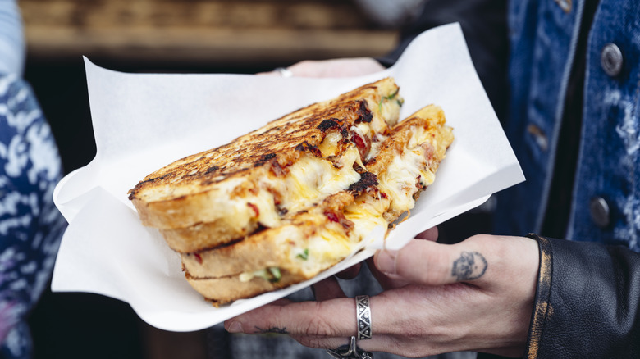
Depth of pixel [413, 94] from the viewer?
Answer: 39.3 cm
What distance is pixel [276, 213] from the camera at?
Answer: 27.5 cm
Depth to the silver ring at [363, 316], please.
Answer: 28.1 cm
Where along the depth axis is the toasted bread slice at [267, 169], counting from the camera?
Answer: 27.6 cm
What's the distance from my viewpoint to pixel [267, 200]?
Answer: 27.1 cm
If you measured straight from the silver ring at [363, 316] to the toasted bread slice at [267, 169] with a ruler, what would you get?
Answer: 8.3 cm
